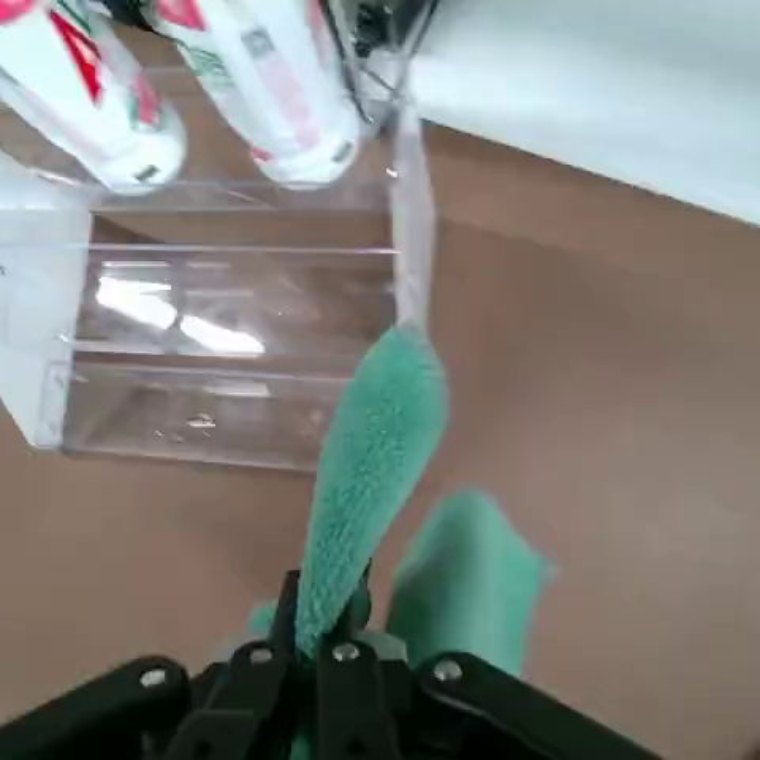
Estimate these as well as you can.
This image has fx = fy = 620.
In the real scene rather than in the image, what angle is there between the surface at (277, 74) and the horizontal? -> About 87°.
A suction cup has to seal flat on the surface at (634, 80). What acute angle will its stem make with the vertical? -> About 1°.
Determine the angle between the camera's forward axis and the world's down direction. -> About 12°.
